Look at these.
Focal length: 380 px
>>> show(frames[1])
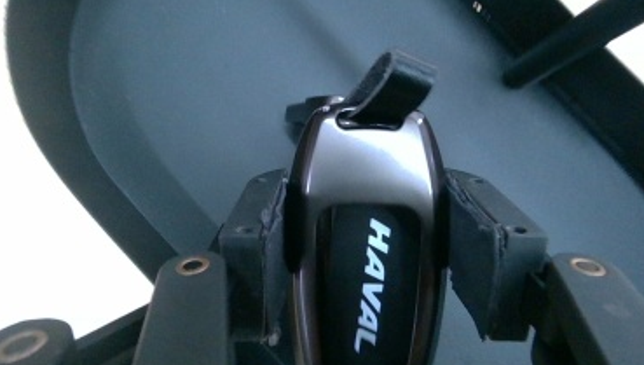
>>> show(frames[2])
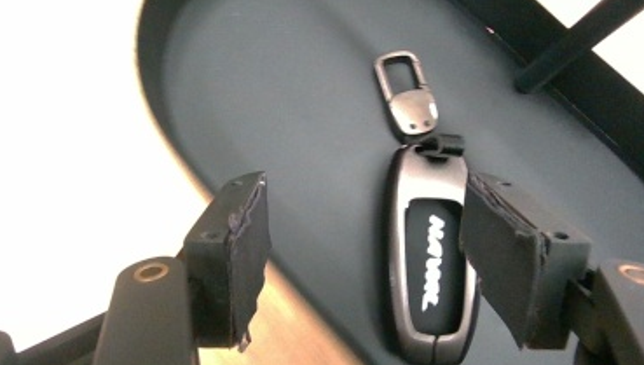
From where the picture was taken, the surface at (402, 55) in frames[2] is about 17 cm away.
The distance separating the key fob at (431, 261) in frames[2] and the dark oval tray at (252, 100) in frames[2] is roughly 10 cm.
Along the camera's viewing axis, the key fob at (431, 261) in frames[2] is 14 cm out.
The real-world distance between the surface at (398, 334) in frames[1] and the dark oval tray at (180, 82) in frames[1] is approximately 12 cm.
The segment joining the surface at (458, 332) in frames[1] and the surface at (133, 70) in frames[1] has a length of 16 cm.
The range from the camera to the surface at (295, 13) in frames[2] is 18 cm.
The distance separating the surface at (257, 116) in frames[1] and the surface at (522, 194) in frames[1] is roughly 11 cm.
